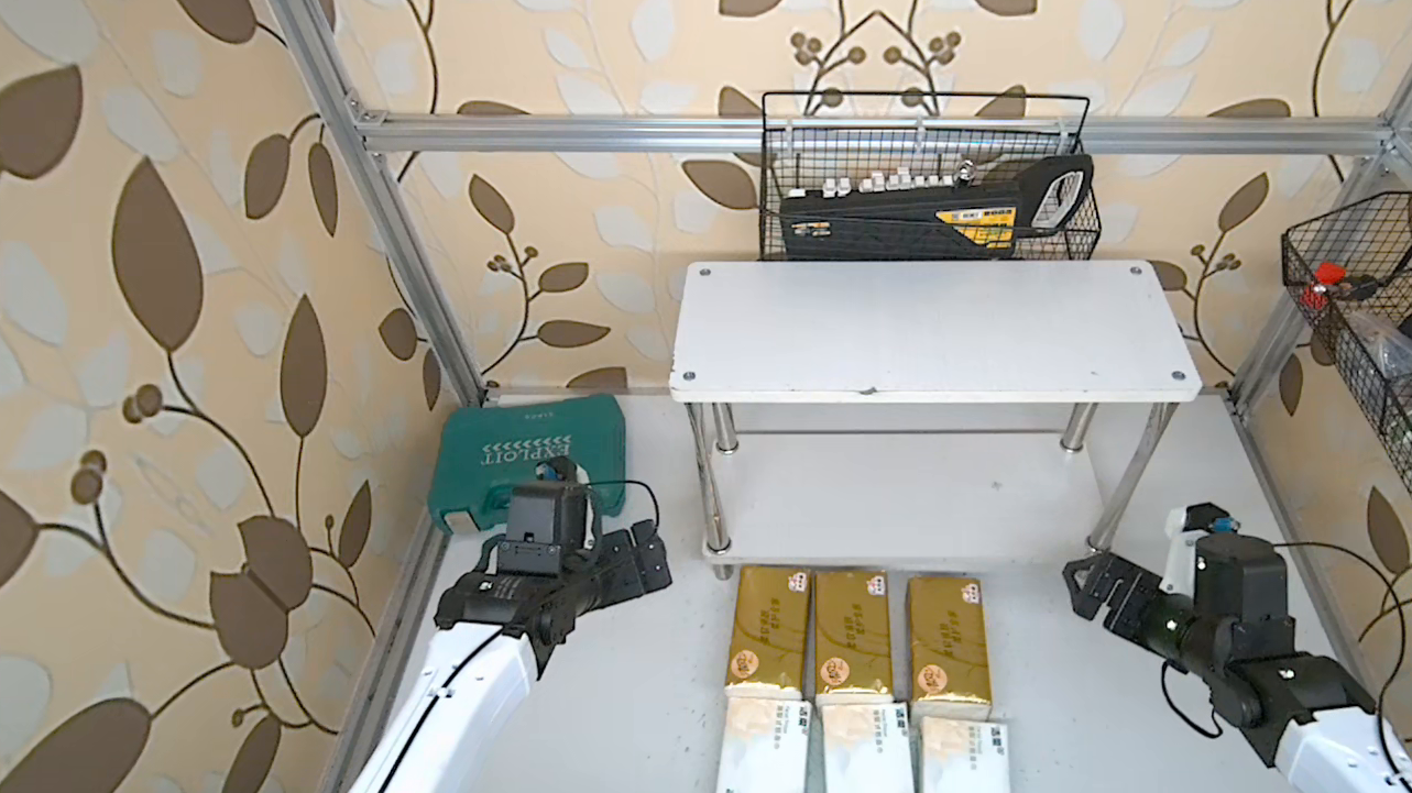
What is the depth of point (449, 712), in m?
0.50
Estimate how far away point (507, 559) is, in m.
0.63
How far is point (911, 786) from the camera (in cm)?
81.5
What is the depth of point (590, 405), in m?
1.17
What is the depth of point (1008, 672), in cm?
94.9
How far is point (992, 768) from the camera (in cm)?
82.3
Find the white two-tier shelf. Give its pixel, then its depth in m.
(992, 409), 1.228 m
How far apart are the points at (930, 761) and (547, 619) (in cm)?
44.5
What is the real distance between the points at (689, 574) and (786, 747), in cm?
28.1
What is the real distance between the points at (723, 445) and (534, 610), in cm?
53.4
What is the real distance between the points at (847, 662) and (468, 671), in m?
0.45
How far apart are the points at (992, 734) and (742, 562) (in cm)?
34.2
